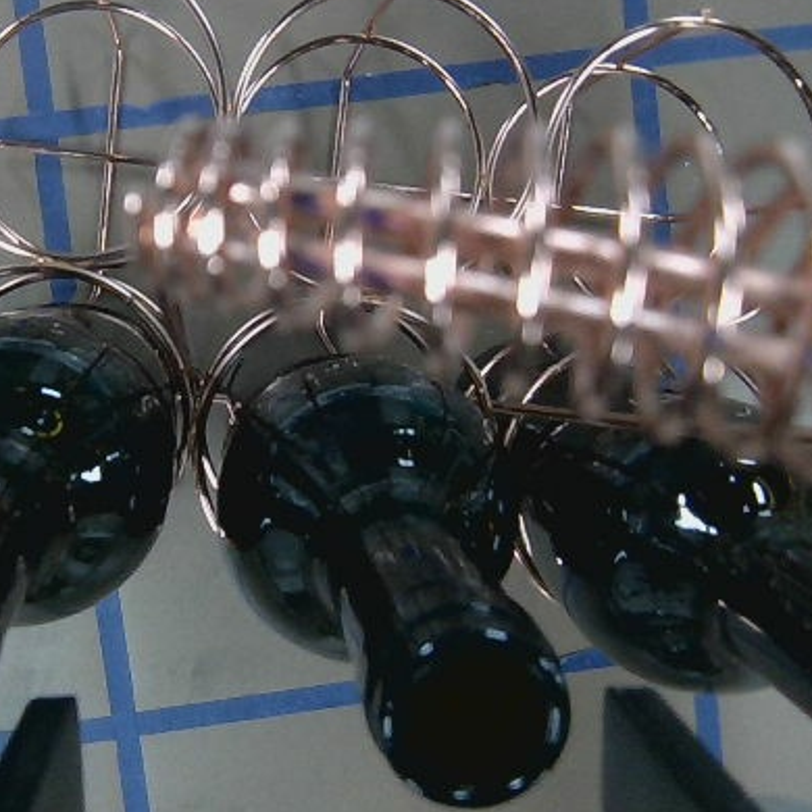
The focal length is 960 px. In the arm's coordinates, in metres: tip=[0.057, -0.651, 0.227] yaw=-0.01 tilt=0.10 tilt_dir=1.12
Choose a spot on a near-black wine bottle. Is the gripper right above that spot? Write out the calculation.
Near-black wine bottle: pixel (17, 444)
Going straight down, the gripper lands at: (309, 628)
Error right in the image: about -0.057 m
Error up in the image: about 0.045 m
Image right, in the arm's axes = (cos(yaw), sin(yaw)) = (cos(-0.01), sin(-0.01)) = (1.000, -0.010)
Image up, in the arm's axes = (-sin(yaw), cos(yaw)) = (0.010, 1.000)
Move = error right * image right + error up * image up = -0.057 * (1.000, -0.010) + 0.045 * (0.010, 1.000) = (-0.057, 0.046) m
New position = tip + move = (0.057, -0.651) + (-0.057, 0.046) = (0.000, -0.605) m
Length of the move = sqrt((-0.057)^2 + 0.046^2) = 0.073 m
Lined up (within 0.02 m)? 0.073 >= 0.02, so no
